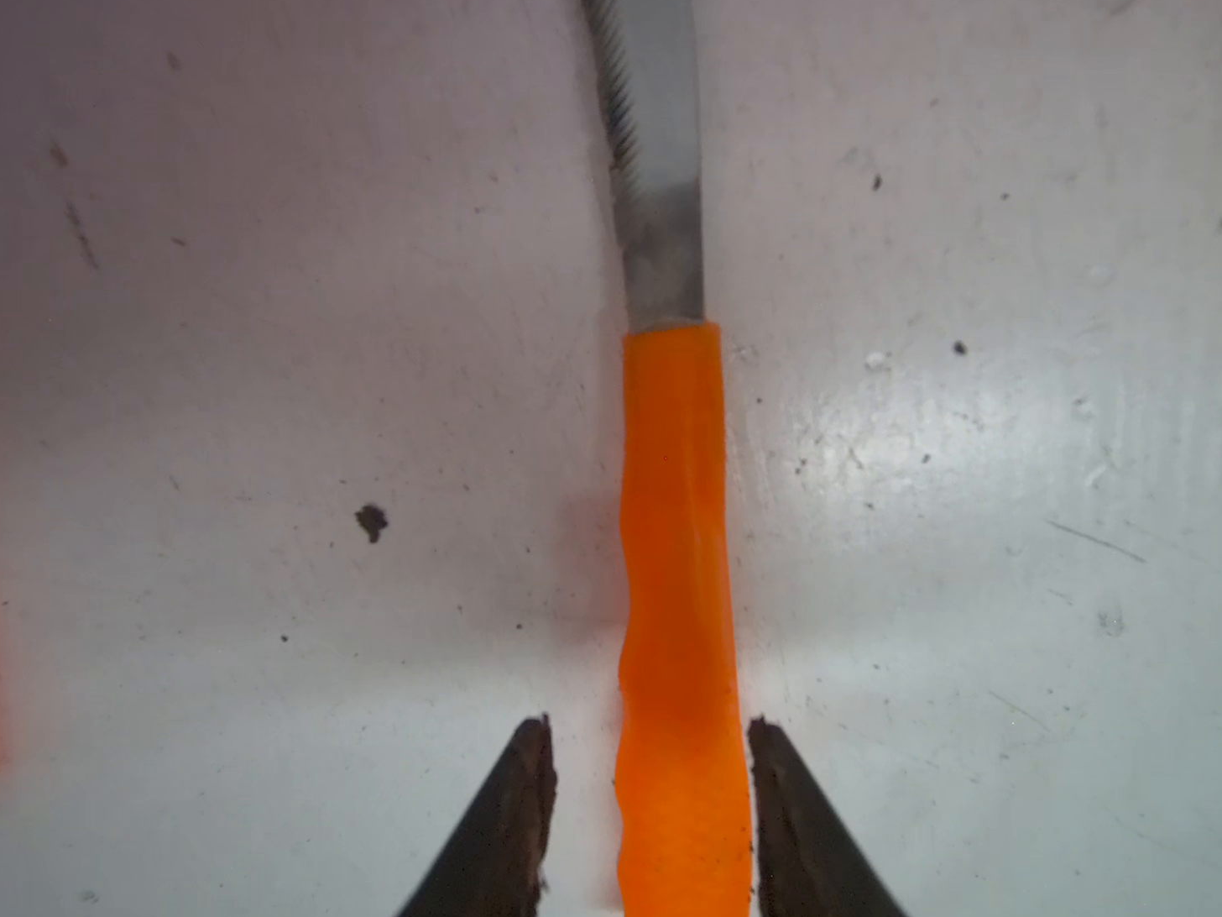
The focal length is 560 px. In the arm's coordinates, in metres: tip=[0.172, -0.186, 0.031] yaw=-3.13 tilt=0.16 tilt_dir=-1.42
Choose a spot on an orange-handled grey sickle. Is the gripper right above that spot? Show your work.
Orange-handled grey sickle: at (649, 33)
Going straight down, the gripper lands at: (644, 658)
Offset right in the picture ≈ 0.001 m
Offset up in the picture ≈ 0.104 m
Picture right, in the arm's axes = (cos(yaw), sin(yaw)) = (cos(-3.13), sin(-3.13)) = (-1.000, -0.012)
Picture up, in the arm's axes = (-sin(yaw), cos(yaw)) = (0.012, -1.000)
Move = offset right × picture right + offset up × picture up = 0.001 × (-1.000, -0.012) + 0.104 × (0.012, -1.000) = (0.000, -0.104) m
Target = tip + move = (0.172, -0.186) + (0.000, -0.104) = (0.172, -0.290) m
Distance to move = √(0.000² + (-0.104)²) = 0.104 m
Lined up (within 0.02 m)? 0.104 ≥ 0.02, so no
